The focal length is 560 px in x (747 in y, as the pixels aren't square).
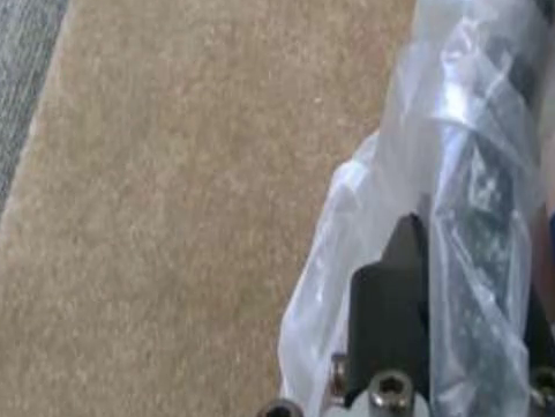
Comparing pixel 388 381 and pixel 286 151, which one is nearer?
pixel 388 381

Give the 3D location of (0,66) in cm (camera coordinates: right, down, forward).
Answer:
(-22.6, -8.7, 52.1)

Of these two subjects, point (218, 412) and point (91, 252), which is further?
point (91, 252)

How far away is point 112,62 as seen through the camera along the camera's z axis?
51.7 centimetres

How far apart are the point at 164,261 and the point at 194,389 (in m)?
0.080

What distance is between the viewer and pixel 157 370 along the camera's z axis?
1.312 feet

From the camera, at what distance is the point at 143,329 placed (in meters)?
0.413

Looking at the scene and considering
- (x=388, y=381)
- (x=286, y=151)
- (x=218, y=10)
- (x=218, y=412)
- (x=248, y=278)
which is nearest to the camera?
(x=388, y=381)

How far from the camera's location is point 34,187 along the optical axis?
0.464 meters

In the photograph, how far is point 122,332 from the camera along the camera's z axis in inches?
16.23

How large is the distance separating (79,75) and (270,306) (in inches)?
9.01

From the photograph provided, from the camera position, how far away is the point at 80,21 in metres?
0.536

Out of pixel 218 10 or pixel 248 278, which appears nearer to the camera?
pixel 248 278

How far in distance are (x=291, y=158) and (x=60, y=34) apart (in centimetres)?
22.0

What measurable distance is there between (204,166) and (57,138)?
0.117 metres

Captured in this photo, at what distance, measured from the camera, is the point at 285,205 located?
17.85 inches

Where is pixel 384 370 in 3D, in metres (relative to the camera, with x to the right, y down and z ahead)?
(0.020, 0.023, 0.102)

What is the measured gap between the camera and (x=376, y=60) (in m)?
0.517

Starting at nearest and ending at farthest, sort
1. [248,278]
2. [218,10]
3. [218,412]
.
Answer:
[218,412] → [248,278] → [218,10]

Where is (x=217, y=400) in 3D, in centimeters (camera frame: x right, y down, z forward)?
(-3.9, 9.8, 38.9)

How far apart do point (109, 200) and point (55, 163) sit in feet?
0.164

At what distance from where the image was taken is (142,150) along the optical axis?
477 millimetres

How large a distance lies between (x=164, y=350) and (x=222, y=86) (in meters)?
0.186
